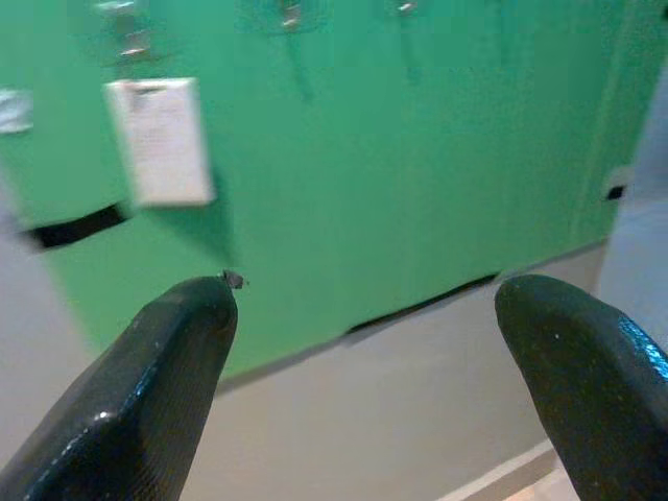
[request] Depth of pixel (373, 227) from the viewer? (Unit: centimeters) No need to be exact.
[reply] about 37 cm
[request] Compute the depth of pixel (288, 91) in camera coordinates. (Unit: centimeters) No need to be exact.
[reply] about 29 cm
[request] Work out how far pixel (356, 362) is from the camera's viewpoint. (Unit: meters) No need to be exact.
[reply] about 0.45 m
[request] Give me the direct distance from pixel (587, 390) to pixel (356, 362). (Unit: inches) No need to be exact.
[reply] about 15 in
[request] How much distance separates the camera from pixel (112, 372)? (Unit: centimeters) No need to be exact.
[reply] about 6 cm
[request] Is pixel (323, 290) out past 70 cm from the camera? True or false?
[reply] false
